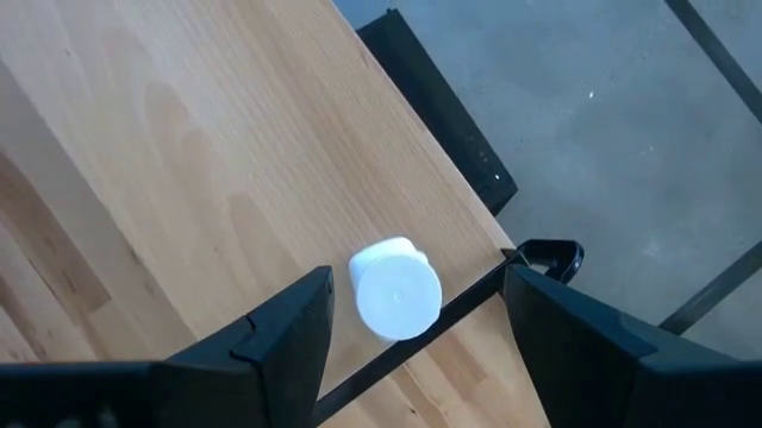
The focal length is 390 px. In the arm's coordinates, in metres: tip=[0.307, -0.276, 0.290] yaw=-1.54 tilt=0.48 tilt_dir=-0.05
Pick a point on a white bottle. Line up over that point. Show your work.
White bottle: at (395, 289)
Where the gripper would land: (406, 273)
Offset right in the image ≈ -0.004 m
Offset up in the image ≈ -0.007 m
Image right, in the arm's axes = (cos(yaw), sin(yaw)) = (cos(-1.54), sin(-1.54)) = (0.031, -1.000)
Image up, in the arm's axes = (-sin(yaw), cos(yaw)) = (1.000, 0.031)
Move = offset right × image right + offset up × image up = -0.004 × (0.031, -1.000) + (-0.007) × (1.000, 0.031) = (-0.007, 0.004) m
Target = tip + move = (0.307, -0.276) + (-0.007, 0.004) = (0.300, -0.272) m
Length of the move = √((-0.007)² + 0.004²) = 0.008 m
Lined up to begin with (within 0.02 m)? 0.008 < 0.02, so yes
